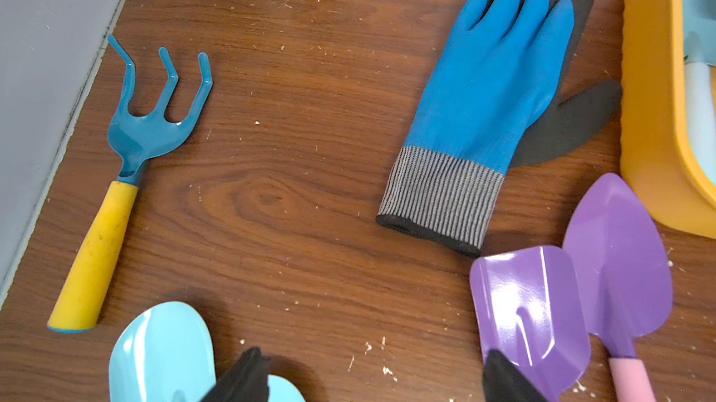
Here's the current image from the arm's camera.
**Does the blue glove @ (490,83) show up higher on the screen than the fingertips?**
Yes.

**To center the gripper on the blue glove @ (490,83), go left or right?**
The side of the gripper that the blue glove @ (490,83) is on is the right.

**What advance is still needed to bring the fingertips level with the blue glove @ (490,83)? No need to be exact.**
The forward offset of the blue glove @ (490,83) from the gripper's fingertips along the approach axis is 18 centimetres.

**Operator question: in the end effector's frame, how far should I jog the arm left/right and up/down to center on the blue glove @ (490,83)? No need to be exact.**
To line the gripper up with the blue glove @ (490,83) in its own frame, it should move 10 centimetres to the right and 4 centimetres up.

